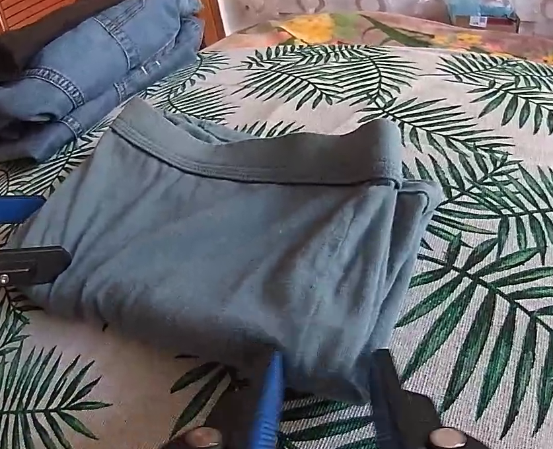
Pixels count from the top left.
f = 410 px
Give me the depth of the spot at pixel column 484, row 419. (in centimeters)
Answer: 10.8 centimetres.
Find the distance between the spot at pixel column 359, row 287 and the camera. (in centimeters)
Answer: 13.6 centimetres.
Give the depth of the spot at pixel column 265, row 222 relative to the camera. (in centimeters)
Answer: 17.2 centimetres.
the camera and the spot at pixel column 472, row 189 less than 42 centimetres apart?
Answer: Yes.
